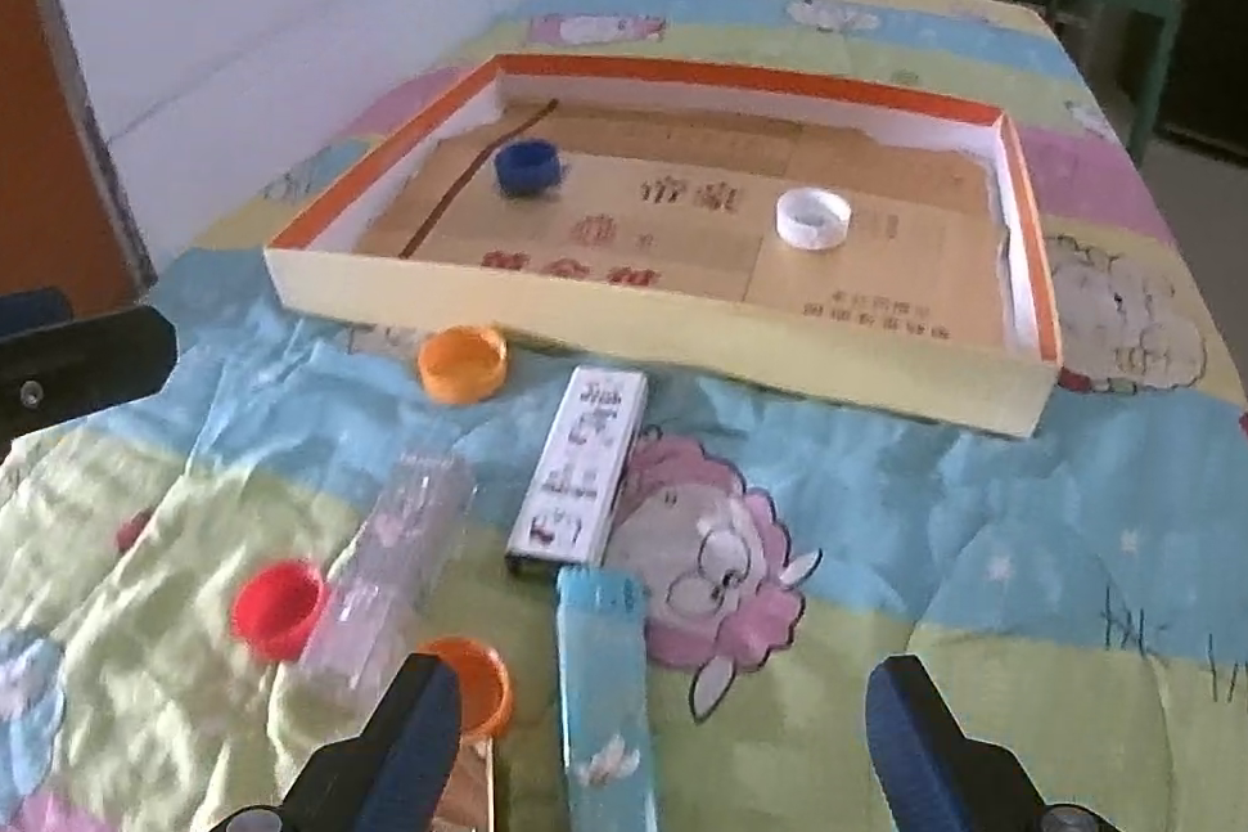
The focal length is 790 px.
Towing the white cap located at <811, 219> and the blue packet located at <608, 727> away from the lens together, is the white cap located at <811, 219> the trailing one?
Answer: no
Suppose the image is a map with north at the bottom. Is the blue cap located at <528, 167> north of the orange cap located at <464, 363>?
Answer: no
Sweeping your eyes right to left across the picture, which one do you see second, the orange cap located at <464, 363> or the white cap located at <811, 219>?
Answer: the orange cap
